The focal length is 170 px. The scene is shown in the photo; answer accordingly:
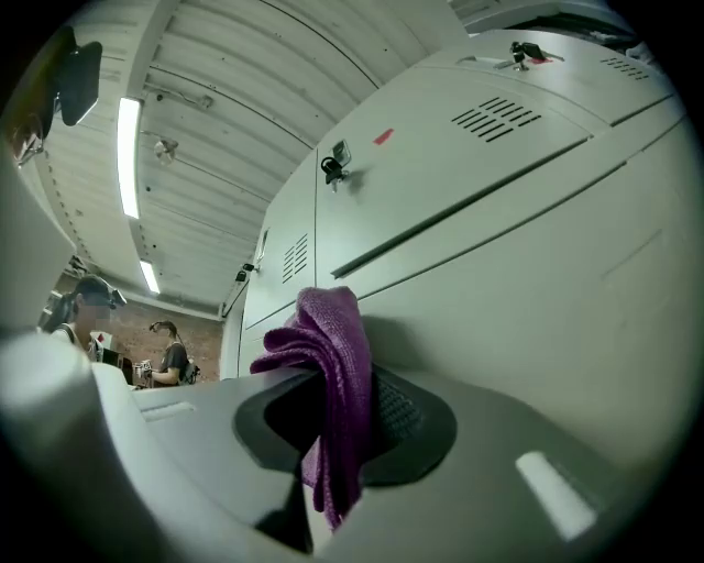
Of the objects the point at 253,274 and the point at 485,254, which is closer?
the point at 485,254

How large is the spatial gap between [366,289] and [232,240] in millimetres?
2485

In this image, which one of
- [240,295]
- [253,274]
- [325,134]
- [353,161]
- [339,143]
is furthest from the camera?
[240,295]

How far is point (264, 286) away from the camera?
0.310 m

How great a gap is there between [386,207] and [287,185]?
0.438 m

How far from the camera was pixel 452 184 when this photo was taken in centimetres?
10.3

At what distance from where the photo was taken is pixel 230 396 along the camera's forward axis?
4.9 cm

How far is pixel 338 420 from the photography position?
76mm

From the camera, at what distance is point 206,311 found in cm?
329.8

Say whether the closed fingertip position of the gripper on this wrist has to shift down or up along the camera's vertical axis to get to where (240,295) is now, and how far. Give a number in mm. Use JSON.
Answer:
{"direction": "down", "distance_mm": 267}

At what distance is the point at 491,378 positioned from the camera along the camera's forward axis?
6.2 cm

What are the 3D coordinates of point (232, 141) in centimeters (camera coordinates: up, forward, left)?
(115.9, 98.1, 99.3)

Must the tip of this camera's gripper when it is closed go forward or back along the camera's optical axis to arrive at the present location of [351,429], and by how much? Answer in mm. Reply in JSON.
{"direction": "back", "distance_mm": 34}

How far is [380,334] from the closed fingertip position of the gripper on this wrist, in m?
0.032

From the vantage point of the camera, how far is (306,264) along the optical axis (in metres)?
0.215

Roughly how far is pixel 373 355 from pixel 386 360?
0.011 m

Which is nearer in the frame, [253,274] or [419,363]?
[419,363]

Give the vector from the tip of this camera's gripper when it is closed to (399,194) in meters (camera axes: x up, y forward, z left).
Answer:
(0.128, 0.029, -0.051)

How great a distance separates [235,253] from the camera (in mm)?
2181

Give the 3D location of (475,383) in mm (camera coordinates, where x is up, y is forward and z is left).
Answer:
(-55, 66, -65)

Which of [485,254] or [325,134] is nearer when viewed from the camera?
[485,254]

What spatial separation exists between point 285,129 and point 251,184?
0.638 m

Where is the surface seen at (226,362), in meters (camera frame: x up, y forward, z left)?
(-1.711, 2.709, 2.536)

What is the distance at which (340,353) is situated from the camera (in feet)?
0.273

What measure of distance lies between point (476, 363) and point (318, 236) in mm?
206

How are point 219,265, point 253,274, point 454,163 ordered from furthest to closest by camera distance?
point 219,265 > point 253,274 > point 454,163

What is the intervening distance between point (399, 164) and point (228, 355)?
4.062 m
